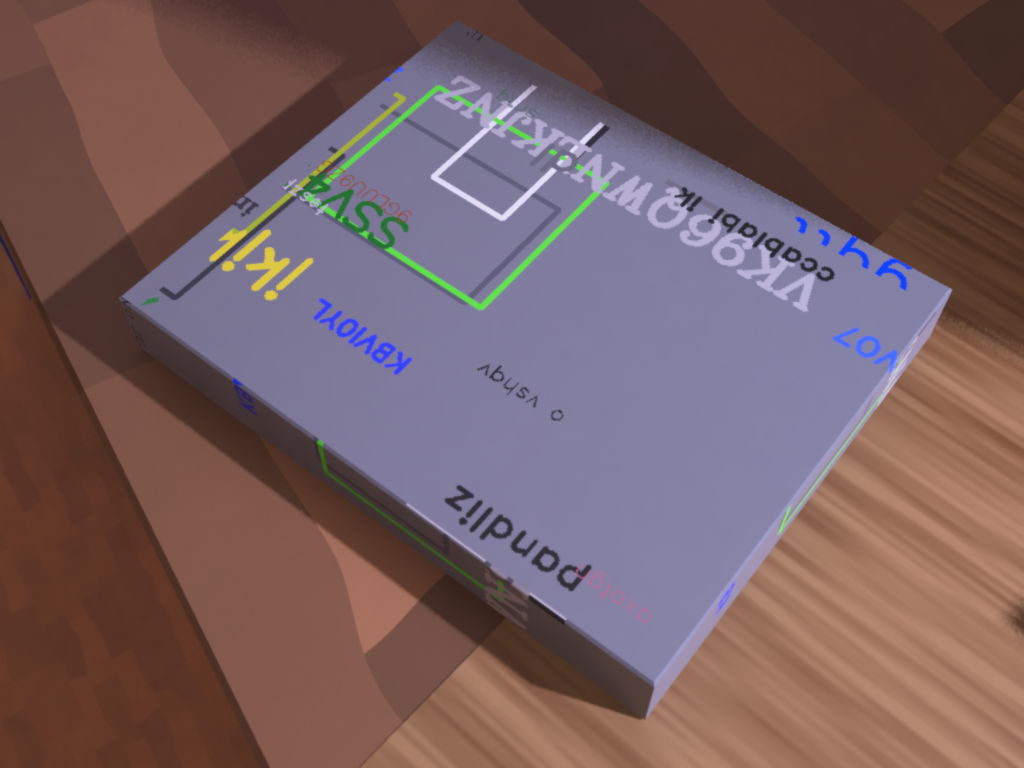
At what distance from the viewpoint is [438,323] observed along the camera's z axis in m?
0.348

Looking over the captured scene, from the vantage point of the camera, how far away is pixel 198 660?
3.791 feet

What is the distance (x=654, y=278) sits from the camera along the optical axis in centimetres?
35.8

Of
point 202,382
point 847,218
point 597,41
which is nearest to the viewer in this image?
point 202,382

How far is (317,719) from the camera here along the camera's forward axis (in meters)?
0.311

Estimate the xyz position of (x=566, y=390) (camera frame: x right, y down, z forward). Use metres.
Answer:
(0.015, 0.002, 0.336)

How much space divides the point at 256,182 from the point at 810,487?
0.664 ft

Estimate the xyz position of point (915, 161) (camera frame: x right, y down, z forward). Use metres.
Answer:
(0.134, -0.074, 0.418)

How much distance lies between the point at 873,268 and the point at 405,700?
0.585 ft

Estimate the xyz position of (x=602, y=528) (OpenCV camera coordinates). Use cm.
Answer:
(2.3, 3.6, 31.3)

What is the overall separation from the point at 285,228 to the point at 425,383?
2.72 inches

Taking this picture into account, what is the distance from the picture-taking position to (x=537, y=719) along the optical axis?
311 mm

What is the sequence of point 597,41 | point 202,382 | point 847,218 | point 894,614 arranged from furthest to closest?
point 597,41, point 847,218, point 202,382, point 894,614

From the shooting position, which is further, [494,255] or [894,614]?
[494,255]

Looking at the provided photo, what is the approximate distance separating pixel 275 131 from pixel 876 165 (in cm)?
20.1

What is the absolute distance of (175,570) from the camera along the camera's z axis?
33.3 cm

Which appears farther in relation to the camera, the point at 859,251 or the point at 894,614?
the point at 859,251

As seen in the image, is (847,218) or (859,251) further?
(847,218)

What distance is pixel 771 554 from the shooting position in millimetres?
337

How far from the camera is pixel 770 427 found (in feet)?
1.084

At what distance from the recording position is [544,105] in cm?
39.6

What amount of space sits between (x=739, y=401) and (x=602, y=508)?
50mm

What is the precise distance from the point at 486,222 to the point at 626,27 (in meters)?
0.127
